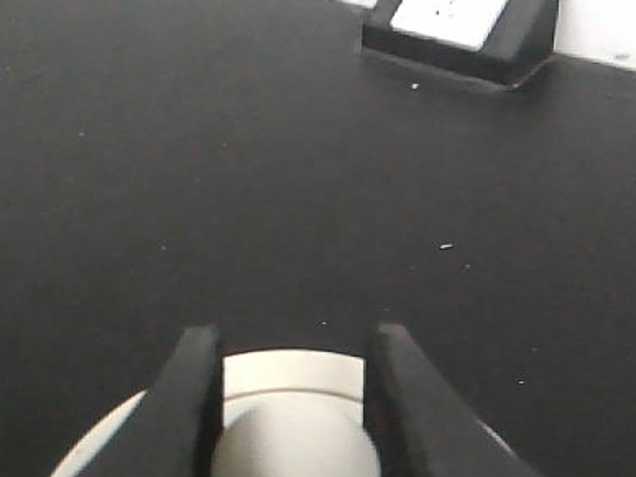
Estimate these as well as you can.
Between the spot at [104, 321] and the spot at [566, 4], the one more in the foreground is the spot at [104, 321].
Between the spot at [66, 138] and the spot at [370, 387], the one more in the foreground is the spot at [370, 387].
Between the spot at [61, 180] and the spot at [66, 303], the one more in the foreground is the spot at [66, 303].
From where the picture was taken, the spot at [216, 239] is about 509 mm away.
The distance from the spot at [216, 239] to the spot at [66, 303] is 99 mm.
In the real scene, the spot at [370, 387] and the spot at [66, 138] are separated by 543 mm, point to point.
